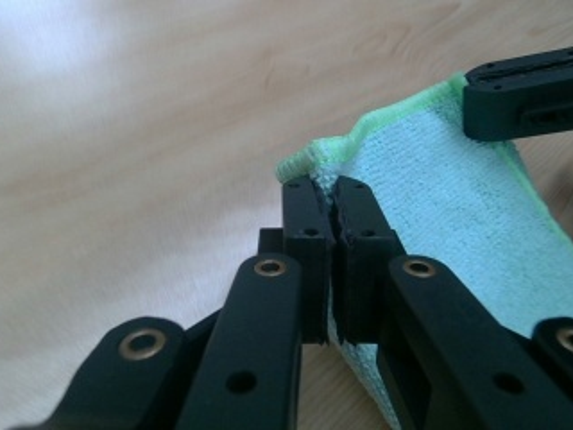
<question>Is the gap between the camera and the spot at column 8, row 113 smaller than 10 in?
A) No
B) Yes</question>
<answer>B)</answer>
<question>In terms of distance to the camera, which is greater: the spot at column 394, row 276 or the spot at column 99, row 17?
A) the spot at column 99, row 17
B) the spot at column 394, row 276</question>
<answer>A)</answer>
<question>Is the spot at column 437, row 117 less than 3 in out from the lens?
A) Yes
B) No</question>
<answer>B)</answer>
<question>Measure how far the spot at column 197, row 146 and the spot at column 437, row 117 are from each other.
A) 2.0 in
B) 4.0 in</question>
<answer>B)</answer>
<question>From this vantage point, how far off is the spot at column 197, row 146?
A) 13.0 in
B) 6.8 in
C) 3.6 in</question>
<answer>B)</answer>
